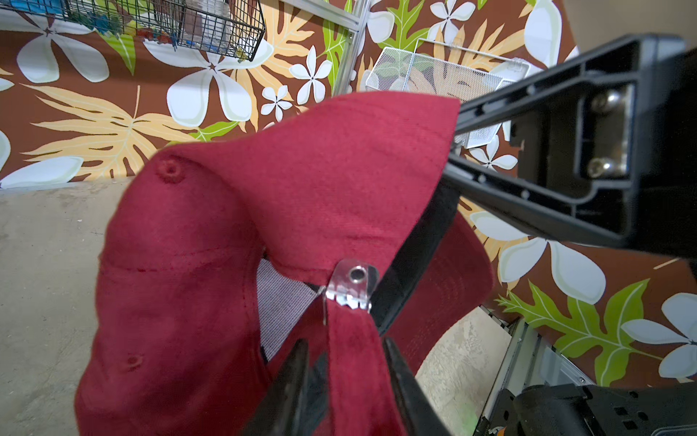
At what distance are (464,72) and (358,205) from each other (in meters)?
0.591

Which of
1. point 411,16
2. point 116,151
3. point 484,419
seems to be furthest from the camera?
point 411,16

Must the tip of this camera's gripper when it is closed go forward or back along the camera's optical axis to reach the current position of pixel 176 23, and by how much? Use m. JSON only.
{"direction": "forward", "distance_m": 0.248}

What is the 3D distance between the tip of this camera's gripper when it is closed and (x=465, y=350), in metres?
0.462

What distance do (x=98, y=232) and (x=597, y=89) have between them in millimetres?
588

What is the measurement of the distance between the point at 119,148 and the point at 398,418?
2.223ft

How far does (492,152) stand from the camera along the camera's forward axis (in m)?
0.531

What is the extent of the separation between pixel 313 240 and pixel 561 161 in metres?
0.100

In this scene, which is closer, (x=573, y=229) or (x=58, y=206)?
(x=573, y=229)

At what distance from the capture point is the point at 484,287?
5.50 inches

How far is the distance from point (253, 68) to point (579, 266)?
804 mm

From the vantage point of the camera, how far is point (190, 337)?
3.97 inches

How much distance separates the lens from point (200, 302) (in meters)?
0.101

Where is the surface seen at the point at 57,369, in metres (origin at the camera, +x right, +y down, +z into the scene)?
(-0.316, 0.159, 0.267)

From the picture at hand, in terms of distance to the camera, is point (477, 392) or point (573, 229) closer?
point (573, 229)

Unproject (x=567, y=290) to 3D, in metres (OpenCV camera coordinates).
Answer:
(0.447, 0.142, 0.490)

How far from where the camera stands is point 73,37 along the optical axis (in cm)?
38.4

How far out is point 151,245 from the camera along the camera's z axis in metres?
0.085

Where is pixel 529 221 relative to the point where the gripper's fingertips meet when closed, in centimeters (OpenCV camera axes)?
(7.2, -4.8, 0.1)

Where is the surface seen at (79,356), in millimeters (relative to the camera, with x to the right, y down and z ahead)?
(-307, 153, 280)

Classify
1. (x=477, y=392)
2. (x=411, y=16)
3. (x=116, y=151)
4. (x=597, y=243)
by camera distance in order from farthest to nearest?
(x=411, y=16)
(x=116, y=151)
(x=477, y=392)
(x=597, y=243)

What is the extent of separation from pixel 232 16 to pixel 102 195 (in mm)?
409

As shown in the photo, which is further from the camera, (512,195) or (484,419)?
(484,419)

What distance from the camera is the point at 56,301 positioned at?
312 mm

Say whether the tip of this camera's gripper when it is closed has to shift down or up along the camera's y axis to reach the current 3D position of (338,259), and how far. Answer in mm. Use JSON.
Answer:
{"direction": "up", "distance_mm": 35}

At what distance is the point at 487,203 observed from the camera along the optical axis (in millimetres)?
106

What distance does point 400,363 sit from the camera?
7.8cm
